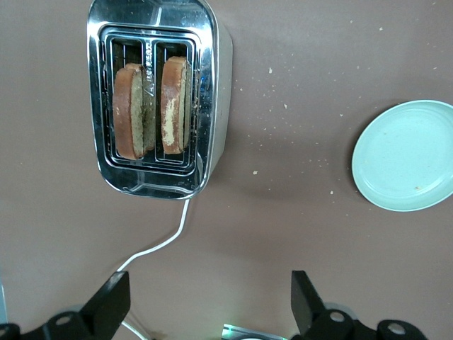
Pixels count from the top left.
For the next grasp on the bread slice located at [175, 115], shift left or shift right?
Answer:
Left
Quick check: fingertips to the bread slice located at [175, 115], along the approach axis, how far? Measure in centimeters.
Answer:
12.1 centimeters
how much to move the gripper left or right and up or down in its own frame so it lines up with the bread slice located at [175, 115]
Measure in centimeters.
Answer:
Left: 4.4 centimeters, up: 11.0 centimeters
